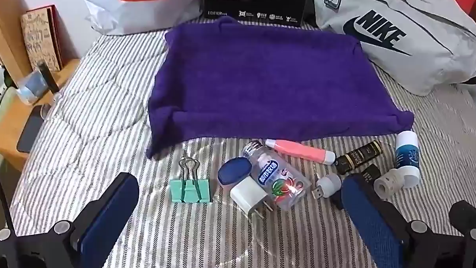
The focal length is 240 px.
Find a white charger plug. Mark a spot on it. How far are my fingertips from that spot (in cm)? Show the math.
Where the fingertips would meet: at (240, 168), depth ≈ 13.1 cm
White charger plug: at (247, 197), depth ≈ 22.7 cm
Forward = object depth − fingertip depth = 22.7 − 13.1 = 9.6 cm
Right of the fingertips ≈ 0.6 cm
Down from the fingertips ≈ 5.5 cm
Straight-line distance = √(forward² + right² + down²) = √(9.6² + 0.6² + 5.5²) = 11.1 cm
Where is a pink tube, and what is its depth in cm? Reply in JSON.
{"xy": [300, 150], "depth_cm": 28.2}
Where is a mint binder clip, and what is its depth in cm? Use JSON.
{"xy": [190, 185], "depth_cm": 24.0}
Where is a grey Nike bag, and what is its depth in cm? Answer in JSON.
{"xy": [399, 25], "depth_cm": 35.0}
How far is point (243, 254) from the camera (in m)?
0.206
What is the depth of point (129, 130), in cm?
29.5
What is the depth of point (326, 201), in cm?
25.0
